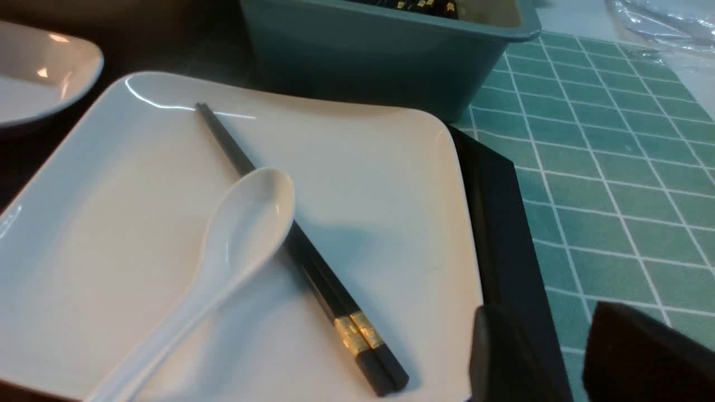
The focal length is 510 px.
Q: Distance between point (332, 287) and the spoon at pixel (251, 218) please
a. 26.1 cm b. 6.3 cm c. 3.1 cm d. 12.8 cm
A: b
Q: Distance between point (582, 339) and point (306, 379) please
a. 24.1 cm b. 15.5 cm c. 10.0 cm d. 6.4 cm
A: b
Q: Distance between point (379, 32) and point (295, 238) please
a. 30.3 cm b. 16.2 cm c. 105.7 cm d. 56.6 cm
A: b
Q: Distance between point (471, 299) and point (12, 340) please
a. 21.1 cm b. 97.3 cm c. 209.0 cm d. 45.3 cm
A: a
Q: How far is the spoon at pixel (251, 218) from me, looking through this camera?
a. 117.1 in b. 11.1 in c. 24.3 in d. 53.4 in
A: b
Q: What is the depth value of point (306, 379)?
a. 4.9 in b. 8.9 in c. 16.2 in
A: b
